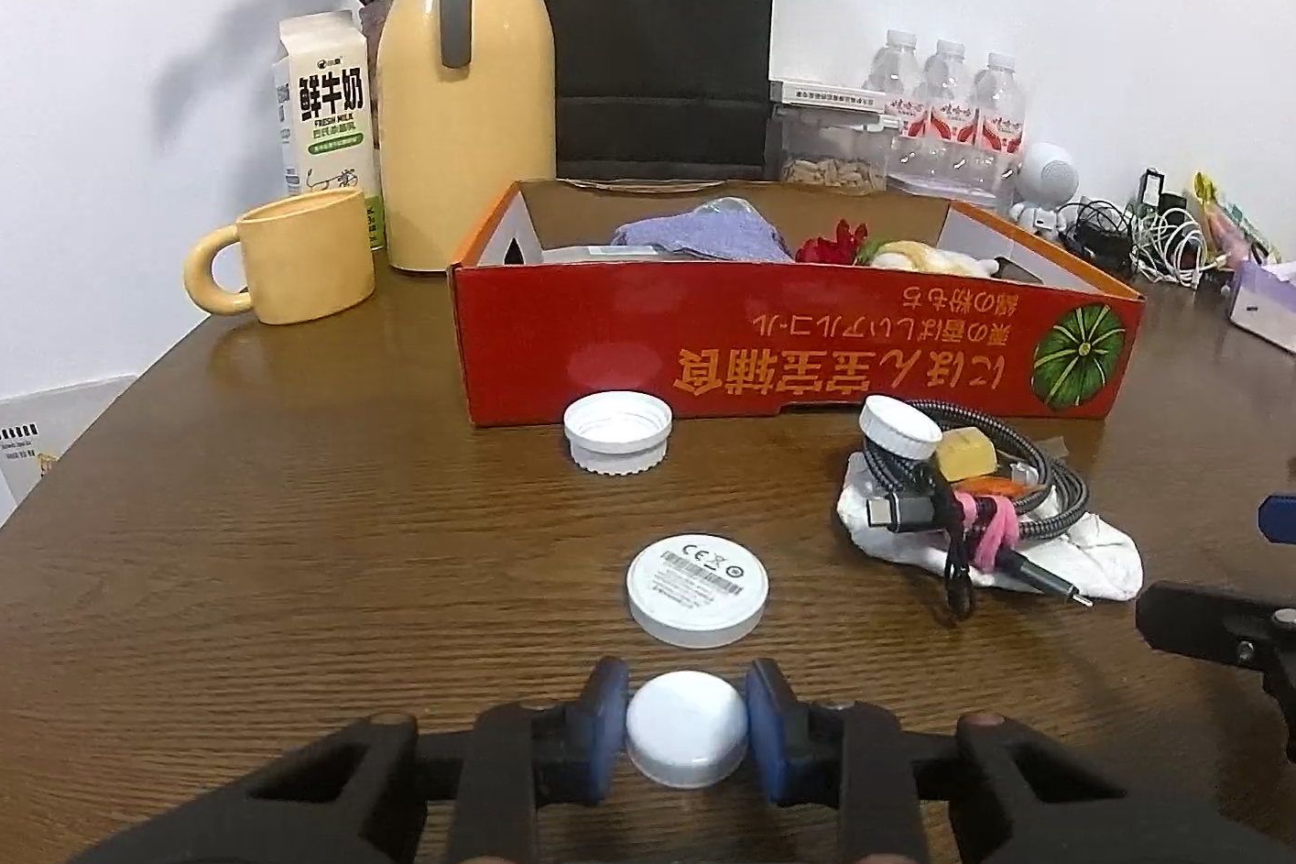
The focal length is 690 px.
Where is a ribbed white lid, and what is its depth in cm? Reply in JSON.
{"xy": [618, 432], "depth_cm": 24.9}
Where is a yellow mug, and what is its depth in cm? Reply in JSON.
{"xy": [296, 268], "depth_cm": 37.4}
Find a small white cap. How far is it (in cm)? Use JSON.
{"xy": [687, 738], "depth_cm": 14.0}
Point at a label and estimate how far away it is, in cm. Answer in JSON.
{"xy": [699, 589], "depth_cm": 19.3}
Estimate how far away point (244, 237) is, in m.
0.359
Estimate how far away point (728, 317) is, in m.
0.262
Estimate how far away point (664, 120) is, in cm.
54.8
